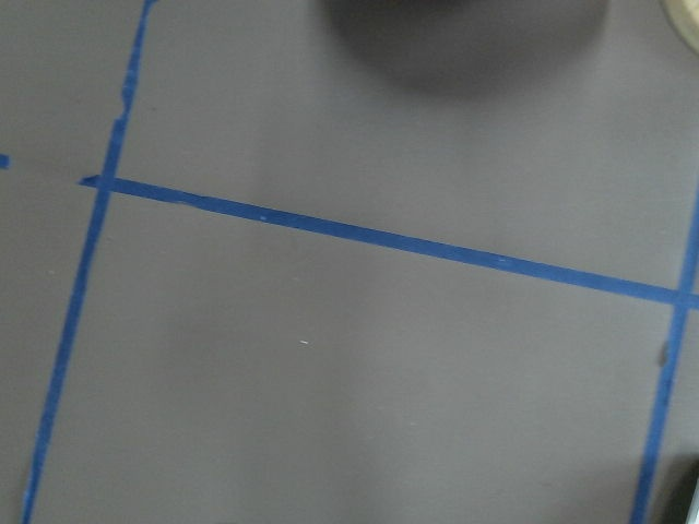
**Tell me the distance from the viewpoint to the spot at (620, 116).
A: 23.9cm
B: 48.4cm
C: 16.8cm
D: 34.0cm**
D

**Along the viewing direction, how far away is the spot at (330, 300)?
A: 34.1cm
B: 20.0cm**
A

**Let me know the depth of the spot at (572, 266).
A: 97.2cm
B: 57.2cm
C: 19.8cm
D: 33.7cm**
D

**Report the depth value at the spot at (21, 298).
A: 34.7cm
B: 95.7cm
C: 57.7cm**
A

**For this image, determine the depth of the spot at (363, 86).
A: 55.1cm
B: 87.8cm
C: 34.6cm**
C

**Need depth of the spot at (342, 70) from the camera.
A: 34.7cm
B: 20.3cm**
A

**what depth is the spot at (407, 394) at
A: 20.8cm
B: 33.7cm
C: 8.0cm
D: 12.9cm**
B

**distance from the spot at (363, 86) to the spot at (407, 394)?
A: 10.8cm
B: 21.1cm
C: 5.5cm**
B

